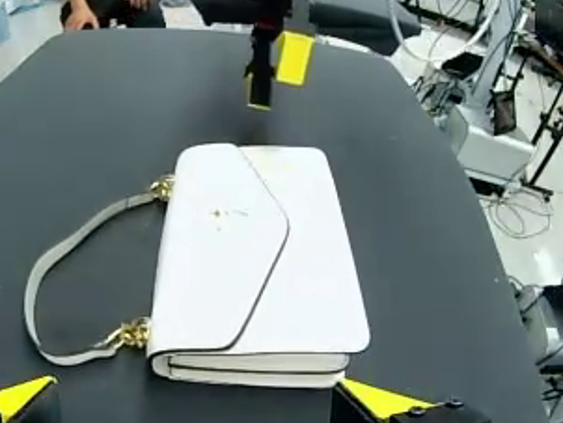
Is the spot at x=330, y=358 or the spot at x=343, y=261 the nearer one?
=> the spot at x=330, y=358
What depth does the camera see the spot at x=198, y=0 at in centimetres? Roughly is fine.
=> ~102 centimetres
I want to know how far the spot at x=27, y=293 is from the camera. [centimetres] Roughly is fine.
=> ~26 centimetres
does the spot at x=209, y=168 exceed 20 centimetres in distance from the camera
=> yes
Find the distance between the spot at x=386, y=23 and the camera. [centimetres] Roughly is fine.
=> ~110 centimetres
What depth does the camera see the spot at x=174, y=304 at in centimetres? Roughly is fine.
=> ~23 centimetres
